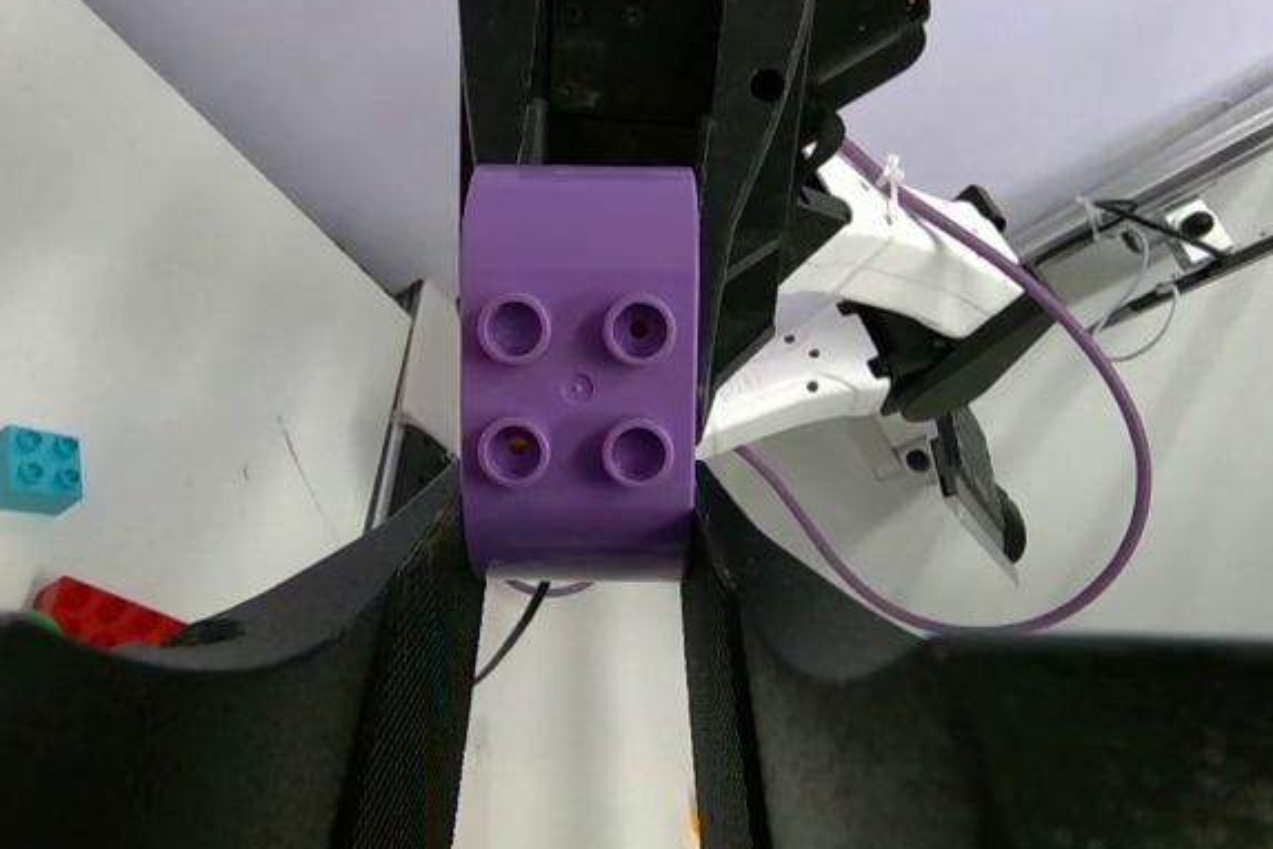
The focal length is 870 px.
Any idea how wide the purple lego is? No need to be exact.
Answer: Something like 3 cm.
The purple lego, length end to end? No need to be exact.
Answer: Around 6 cm, longest side.
